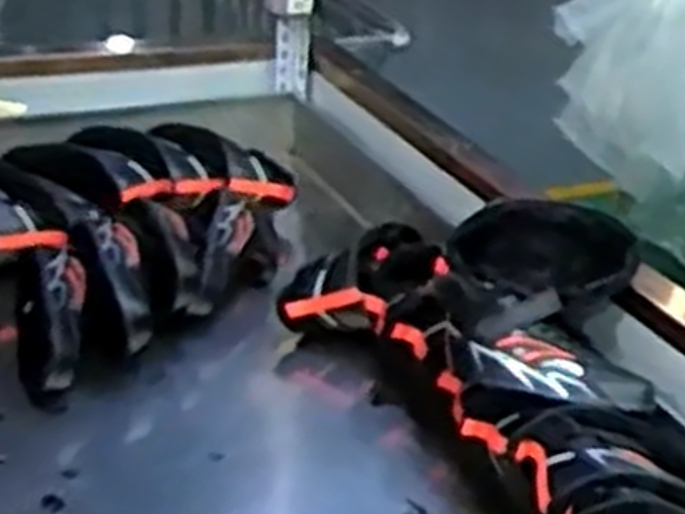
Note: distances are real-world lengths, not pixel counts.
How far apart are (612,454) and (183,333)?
55.4 centimetres

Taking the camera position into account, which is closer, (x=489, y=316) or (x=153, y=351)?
(x=489, y=316)

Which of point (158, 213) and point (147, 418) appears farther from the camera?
point (158, 213)

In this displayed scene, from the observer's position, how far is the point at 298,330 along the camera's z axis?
4.824 ft

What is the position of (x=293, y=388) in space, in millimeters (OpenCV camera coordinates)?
(-58, 156, 1477)

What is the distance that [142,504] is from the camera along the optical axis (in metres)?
1.209

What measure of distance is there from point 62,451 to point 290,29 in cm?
81.8

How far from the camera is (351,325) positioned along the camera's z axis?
145.2 centimetres

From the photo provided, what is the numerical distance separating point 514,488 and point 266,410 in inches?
16.09

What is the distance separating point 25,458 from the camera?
1.264 meters

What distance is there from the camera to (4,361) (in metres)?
1.434

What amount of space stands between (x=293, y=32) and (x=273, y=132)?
14.9cm

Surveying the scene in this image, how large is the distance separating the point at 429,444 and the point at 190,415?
28.6 centimetres

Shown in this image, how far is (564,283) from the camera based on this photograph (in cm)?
128.0

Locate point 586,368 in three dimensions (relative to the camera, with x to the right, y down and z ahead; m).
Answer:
(0.234, 0.107, 1.176)

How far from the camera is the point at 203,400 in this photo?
147.3cm

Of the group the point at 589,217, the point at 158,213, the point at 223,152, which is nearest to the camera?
the point at 589,217

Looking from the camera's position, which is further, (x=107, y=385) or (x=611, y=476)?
(x=107, y=385)

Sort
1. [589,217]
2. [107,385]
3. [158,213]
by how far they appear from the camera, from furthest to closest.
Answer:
[158,213]
[107,385]
[589,217]

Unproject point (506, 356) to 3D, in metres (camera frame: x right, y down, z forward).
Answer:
(0.155, 0.094, 1.166)

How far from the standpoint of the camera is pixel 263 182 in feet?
5.656

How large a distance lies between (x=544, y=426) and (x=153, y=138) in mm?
824

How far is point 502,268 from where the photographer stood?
1339 millimetres
